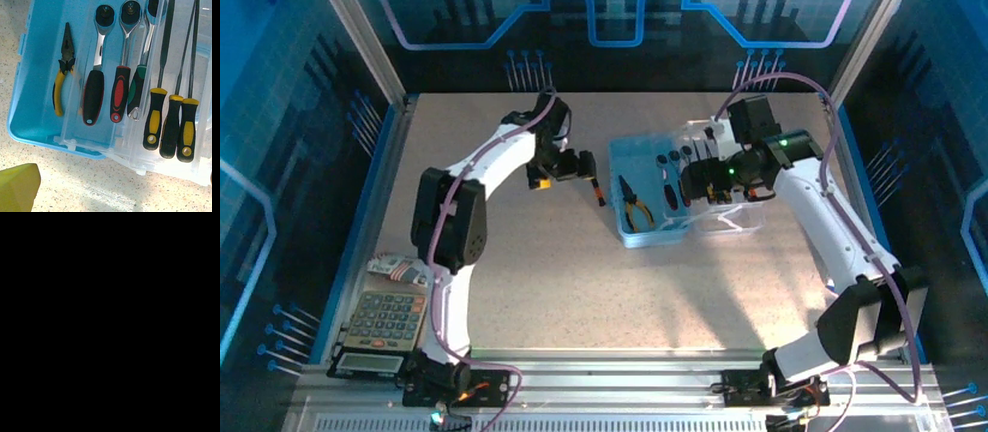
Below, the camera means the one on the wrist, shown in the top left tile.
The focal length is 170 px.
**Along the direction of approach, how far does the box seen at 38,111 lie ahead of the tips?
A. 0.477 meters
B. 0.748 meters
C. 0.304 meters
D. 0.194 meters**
D

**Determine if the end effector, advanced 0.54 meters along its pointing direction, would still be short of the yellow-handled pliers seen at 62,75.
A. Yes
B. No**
B

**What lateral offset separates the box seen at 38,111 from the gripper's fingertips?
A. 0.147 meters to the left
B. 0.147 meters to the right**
A

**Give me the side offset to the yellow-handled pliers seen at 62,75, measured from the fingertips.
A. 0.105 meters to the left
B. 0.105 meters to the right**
A

